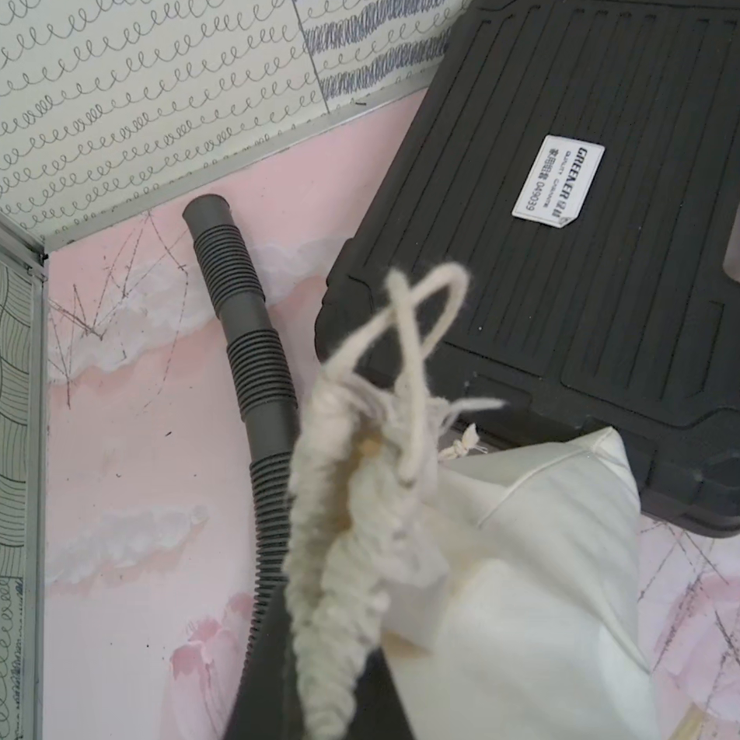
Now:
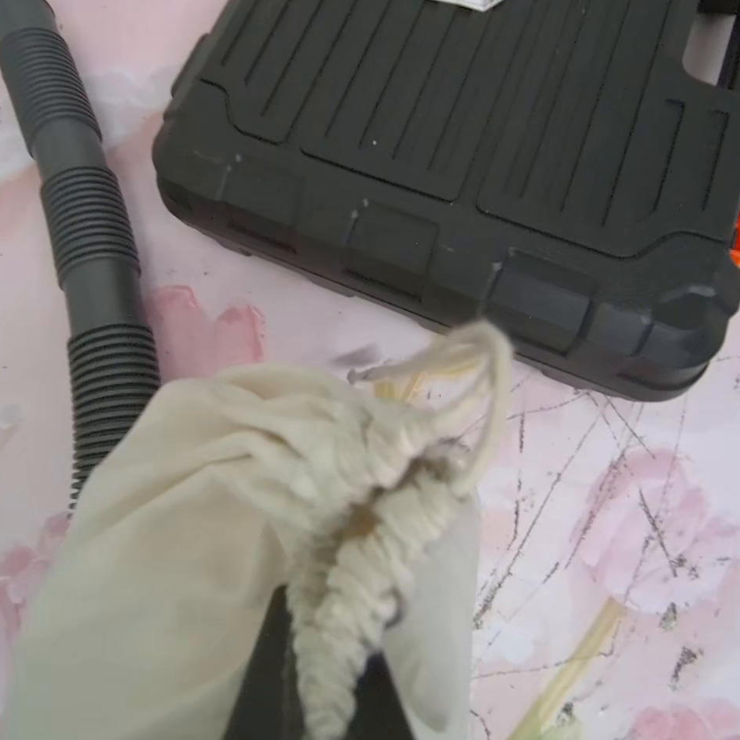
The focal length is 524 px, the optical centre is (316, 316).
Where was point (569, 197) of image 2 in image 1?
[632, 376]
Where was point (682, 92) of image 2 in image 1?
[723, 295]
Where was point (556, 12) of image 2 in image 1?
[617, 229]
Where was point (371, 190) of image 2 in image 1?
[479, 365]
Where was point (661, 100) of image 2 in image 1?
[704, 301]
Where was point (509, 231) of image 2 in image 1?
[586, 402]
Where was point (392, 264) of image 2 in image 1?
[497, 421]
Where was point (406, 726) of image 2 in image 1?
on the gripper
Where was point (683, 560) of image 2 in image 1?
out of view
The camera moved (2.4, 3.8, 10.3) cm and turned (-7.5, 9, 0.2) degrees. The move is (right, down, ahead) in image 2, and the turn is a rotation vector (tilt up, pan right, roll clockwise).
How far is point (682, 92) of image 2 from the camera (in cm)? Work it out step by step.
In image 1: (723, 295)
Lens distortion: small, but non-square pixels can throw off triangulation
Depth by eye ≈ 22.9 cm
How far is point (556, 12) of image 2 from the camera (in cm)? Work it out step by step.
In image 1: (617, 229)
Lens distortion: small, but non-square pixels can throw off triangulation
Depth by eye ≈ 25.2 cm
